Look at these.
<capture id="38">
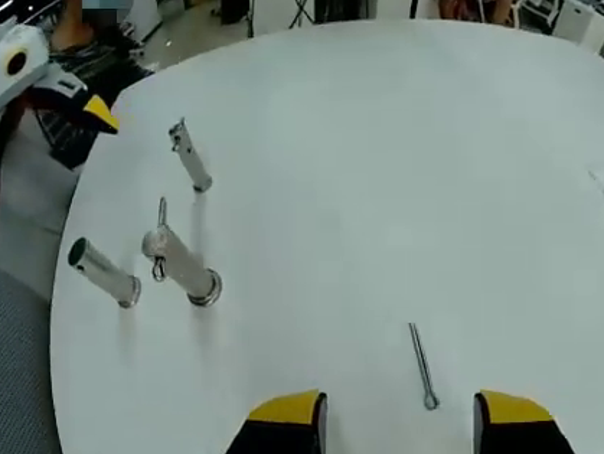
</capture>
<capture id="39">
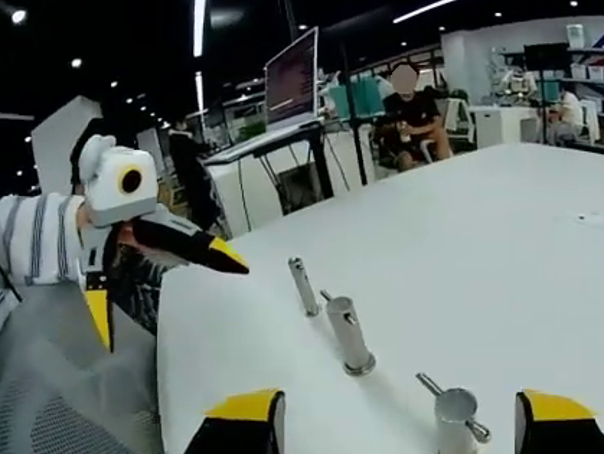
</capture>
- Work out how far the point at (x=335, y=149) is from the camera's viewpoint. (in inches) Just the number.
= 87.3
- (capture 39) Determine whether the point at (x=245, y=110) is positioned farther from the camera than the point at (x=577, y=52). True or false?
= True
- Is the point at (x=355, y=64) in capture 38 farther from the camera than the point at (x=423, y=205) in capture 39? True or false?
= False
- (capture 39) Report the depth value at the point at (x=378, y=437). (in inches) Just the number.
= 6.3
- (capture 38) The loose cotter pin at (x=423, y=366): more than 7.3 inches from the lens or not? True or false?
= False
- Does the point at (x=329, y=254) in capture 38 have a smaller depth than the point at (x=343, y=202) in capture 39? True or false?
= True
